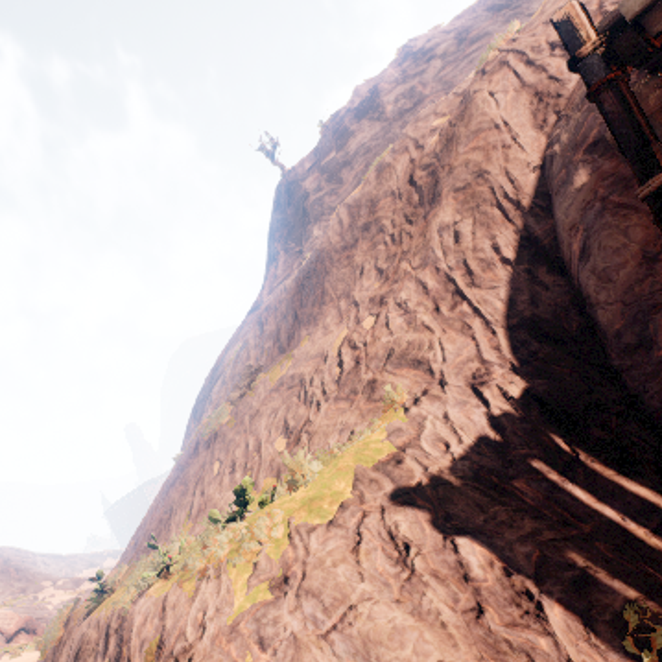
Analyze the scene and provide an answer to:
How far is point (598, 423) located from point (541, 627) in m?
2.93

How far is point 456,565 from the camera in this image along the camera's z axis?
16.3 ft

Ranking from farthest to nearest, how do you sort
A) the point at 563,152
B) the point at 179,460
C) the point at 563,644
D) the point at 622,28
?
the point at 179,460
the point at 563,152
the point at 622,28
the point at 563,644

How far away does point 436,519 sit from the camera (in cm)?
547

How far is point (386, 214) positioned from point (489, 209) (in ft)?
11.5

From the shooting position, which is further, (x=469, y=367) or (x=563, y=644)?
(x=469, y=367)

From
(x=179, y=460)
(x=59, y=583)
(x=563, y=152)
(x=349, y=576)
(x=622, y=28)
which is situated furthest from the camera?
(x=59, y=583)

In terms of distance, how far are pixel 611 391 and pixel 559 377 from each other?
1.82ft

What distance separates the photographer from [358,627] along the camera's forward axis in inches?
175

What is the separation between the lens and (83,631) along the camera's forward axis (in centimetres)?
914

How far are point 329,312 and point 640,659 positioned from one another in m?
9.20

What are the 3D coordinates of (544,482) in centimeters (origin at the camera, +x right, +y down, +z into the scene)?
(204, 150, 603)

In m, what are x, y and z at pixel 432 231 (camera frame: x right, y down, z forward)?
(1.54, -1.54, 9.90)

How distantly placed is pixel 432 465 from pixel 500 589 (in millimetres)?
1617

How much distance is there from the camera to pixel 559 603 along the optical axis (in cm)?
465

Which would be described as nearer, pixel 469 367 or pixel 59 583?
pixel 469 367

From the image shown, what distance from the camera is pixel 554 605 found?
15.2 ft

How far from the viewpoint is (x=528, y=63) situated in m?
9.72

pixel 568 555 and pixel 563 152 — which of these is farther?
pixel 563 152

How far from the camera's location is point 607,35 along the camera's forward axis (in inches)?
204

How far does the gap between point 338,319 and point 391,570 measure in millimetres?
7411

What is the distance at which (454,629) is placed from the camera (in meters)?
4.41

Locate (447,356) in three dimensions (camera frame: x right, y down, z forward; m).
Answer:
(1.48, 0.38, 8.12)
